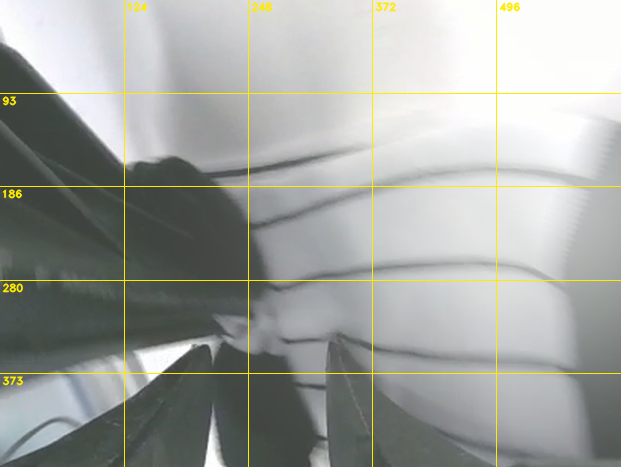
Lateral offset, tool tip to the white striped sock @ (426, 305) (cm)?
About 3.5 cm right, I think.

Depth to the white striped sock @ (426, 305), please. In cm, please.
Around 12.7 cm.

